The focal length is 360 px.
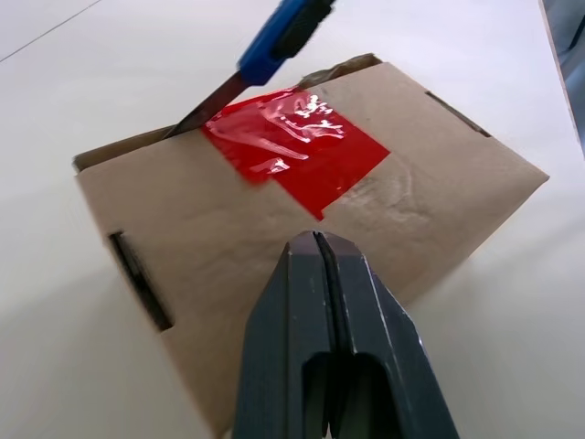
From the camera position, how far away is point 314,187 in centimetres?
12.1

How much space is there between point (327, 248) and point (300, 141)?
0.064m

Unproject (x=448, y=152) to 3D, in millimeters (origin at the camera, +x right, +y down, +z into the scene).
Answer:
(63, -27, 144)

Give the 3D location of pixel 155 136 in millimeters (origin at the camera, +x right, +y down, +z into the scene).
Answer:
(-50, -31, 133)

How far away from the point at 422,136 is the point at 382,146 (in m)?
0.021

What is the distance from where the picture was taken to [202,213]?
4.37 inches

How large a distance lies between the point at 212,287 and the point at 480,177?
107 mm

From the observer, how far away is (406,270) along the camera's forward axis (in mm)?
110

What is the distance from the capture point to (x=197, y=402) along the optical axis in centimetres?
7.5

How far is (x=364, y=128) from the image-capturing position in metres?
0.145

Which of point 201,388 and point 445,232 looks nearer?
point 201,388

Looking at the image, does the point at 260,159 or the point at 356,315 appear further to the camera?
the point at 260,159

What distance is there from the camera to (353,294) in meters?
0.065

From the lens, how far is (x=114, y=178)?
0.111m

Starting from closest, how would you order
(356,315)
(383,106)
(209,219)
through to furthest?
(356,315) < (209,219) < (383,106)

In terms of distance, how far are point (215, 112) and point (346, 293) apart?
0.093m

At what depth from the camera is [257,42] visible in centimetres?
12.3

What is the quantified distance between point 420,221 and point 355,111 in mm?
57

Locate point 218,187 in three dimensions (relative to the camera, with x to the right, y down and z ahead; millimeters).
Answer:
(-24, -11, 117)

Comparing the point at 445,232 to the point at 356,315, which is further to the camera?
the point at 445,232

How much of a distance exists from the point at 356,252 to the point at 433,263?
1.82 inches

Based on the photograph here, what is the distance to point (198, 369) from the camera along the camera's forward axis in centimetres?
8.0

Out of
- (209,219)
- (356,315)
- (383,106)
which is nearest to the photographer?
(356,315)
